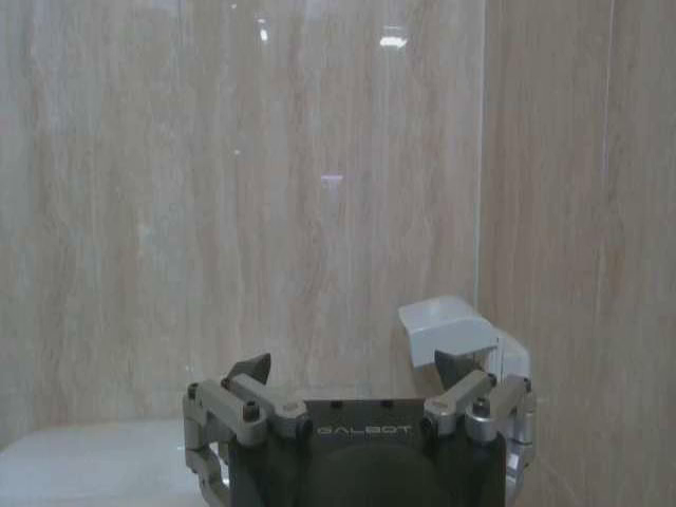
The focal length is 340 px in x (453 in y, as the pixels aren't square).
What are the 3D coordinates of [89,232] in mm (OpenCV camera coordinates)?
(-380, -32, 507)

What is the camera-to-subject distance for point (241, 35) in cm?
48.4

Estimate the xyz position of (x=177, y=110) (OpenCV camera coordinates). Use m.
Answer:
(-0.238, -0.164, 0.491)

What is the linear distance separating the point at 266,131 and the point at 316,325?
0.233 meters

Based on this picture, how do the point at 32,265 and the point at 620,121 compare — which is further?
the point at 32,265

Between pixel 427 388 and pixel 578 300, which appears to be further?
pixel 427 388

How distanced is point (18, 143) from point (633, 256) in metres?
0.738

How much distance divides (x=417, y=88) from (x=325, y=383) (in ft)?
1.208

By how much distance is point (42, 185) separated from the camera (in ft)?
1.620

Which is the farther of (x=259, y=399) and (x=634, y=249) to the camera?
(x=634, y=249)

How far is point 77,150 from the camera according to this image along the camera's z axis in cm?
49.0

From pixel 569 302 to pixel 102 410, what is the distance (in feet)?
2.159

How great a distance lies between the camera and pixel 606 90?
28.8 centimetres

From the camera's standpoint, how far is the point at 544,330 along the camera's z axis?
1.207ft

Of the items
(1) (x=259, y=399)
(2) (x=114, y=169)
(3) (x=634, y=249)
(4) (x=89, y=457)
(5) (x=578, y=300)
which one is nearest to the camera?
(1) (x=259, y=399)

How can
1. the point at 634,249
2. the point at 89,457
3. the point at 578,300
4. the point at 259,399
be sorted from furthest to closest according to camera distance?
the point at 89,457 → the point at 578,300 → the point at 634,249 → the point at 259,399

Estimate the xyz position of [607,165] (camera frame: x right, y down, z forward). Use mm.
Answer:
(225, -61, 287)

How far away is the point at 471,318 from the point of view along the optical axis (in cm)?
39.5

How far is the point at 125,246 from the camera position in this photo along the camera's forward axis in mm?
512

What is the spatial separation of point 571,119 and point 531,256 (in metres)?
0.117

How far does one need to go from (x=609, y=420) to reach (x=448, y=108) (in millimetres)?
356

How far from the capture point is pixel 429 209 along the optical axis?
52.1 cm

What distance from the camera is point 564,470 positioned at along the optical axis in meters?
0.344
